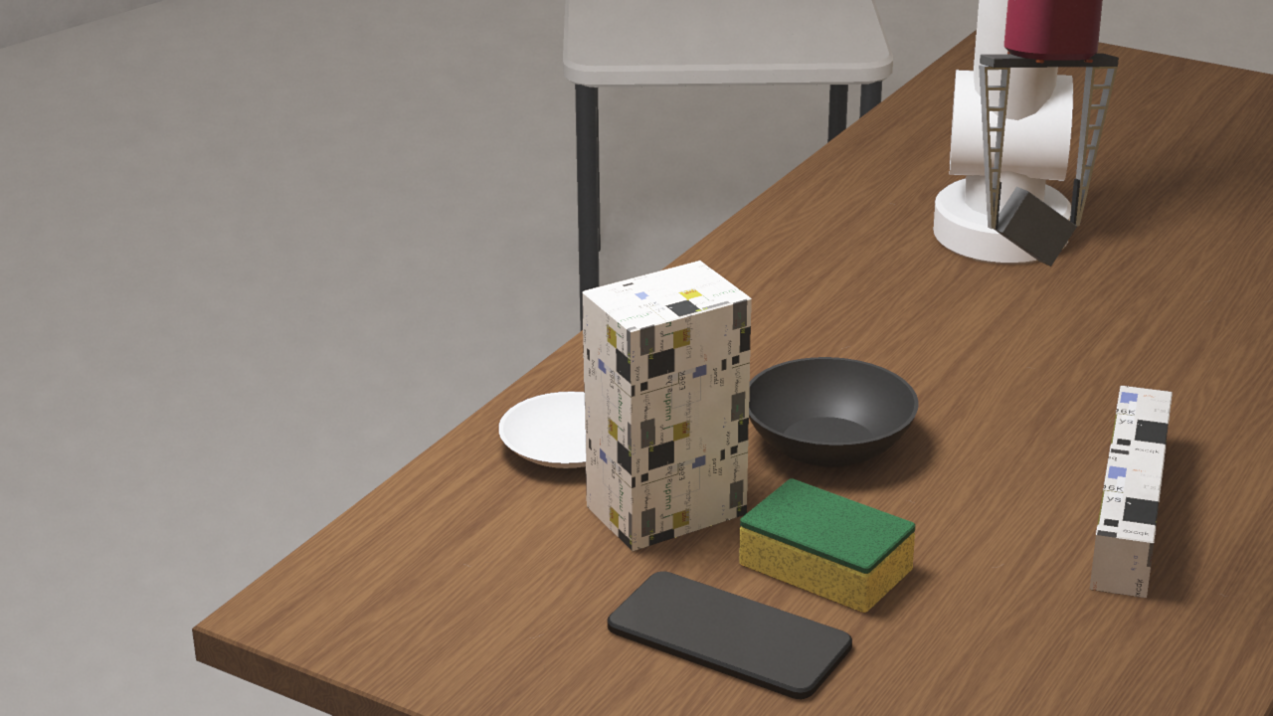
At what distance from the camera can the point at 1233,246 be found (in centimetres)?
188.3

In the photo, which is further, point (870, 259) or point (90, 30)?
point (90, 30)

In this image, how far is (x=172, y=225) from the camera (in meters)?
3.458

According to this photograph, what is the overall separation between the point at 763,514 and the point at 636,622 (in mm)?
122

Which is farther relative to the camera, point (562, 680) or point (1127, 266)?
point (1127, 266)

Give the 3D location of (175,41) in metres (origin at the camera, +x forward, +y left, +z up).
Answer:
(4.198, 0.906, 0.623)

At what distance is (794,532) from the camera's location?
55.97 inches

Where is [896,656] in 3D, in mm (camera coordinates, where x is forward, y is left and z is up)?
(1364, -166, -191)

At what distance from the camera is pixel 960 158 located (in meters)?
1.827

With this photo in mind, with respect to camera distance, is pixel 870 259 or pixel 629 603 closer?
pixel 629 603

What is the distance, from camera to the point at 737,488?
1.494m

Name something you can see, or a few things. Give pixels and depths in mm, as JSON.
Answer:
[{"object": "phone", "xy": [731, 634], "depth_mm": 1372}, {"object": "block", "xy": [1034, 226], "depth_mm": 1342}]

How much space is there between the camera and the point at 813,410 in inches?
63.83

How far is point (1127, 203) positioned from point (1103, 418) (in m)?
0.399

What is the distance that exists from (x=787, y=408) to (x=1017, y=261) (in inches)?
13.39

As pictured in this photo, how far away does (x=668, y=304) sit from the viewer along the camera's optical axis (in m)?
1.418

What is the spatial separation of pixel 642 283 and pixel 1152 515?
0.374 meters

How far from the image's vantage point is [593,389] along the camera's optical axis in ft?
4.788
